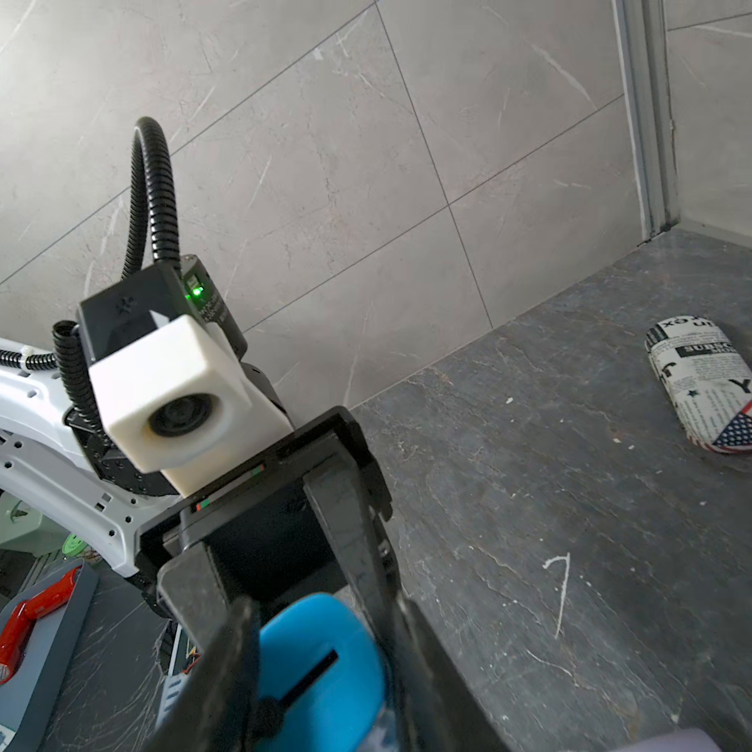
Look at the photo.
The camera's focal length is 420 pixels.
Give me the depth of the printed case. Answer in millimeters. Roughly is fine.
370 millimeters
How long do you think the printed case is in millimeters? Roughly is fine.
149 millimeters
